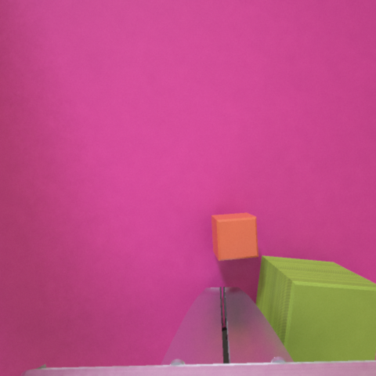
**Question:** Tell me the distance from the viewpoint to the block @ (x=234, y=236).
**Answer:** 14.5 cm

**Question:** From the camera's point of view, is the cube @ (x=319, y=310) more than 30 cm away? Write 1 for yes and 0 for no.
**Answer:** 0

**Question:** What is the depth value of the point at (x=167, y=171)?
**Answer:** 16.2 cm

**Question:** Now find how far the cube @ (x=319, y=310) is from the point at (x=347, y=6).
**Answer:** 17.2 cm

**Question:** If I drew a straight line from the point at (x=85, y=117) to the block @ (x=234, y=236), how long would it be?
**Answer:** 10.0 cm

**Question:** What depth does the camera see the point at (x=288, y=174) at?
**Answer:** 16.7 cm

**Question:** Tell me the distance between the point at (x=196, y=207) and the point at (x=322, y=193).
**Answer:** 7.7 cm

**Question:** If I'm looking through this camera, how far away is the point at (x=85, y=117)?
**Answer:** 15.9 cm

